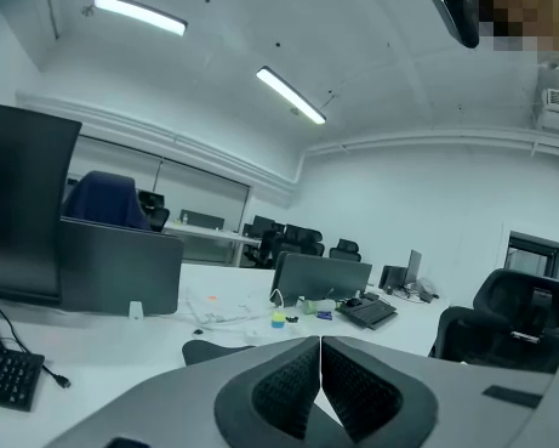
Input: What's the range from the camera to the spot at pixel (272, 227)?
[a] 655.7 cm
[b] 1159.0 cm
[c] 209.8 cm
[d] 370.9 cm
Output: d
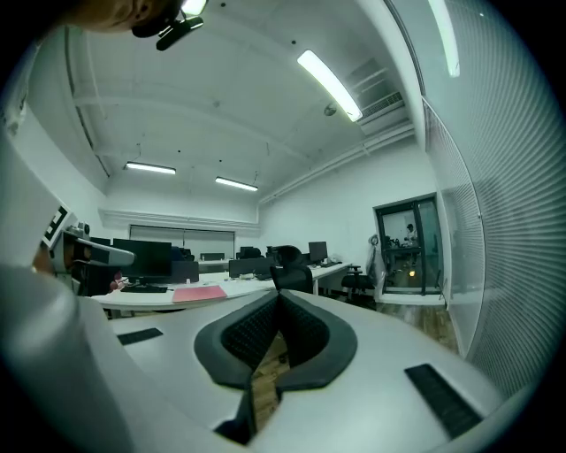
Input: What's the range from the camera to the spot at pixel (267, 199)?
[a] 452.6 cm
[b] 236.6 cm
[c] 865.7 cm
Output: a
